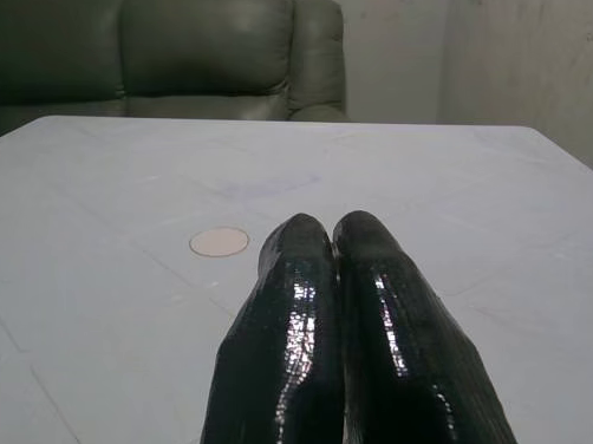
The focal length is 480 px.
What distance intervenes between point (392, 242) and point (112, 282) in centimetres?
28.9

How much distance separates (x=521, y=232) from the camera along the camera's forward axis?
405 mm

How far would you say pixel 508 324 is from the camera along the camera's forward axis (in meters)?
0.295

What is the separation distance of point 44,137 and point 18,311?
0.571 m

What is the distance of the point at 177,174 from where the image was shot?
1.762 feet

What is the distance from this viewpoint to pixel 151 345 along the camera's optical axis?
10.82 inches

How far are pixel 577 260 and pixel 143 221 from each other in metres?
0.349

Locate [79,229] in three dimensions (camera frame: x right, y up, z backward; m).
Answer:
(-0.185, -0.006, -0.406)

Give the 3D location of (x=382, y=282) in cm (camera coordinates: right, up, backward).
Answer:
(1.2, -0.9, -7.0)

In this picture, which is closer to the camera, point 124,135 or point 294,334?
point 294,334

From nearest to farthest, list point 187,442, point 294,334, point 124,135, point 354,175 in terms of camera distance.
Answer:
point 294,334 < point 187,442 < point 354,175 < point 124,135

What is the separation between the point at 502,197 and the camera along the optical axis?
0.471 m

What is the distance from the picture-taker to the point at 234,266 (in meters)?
0.354

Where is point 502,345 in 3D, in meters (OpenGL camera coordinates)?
(0.117, -0.070, -0.278)

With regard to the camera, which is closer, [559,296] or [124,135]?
[559,296]

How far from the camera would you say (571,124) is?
85.0 centimetres

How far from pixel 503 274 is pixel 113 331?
10.36 inches

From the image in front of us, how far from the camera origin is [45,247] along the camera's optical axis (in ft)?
1.240

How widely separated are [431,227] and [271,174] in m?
0.198

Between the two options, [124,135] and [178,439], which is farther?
[124,135]

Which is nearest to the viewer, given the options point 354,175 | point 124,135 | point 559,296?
point 559,296

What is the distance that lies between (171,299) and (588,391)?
241 mm

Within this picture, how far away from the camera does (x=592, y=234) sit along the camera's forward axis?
0.400 metres
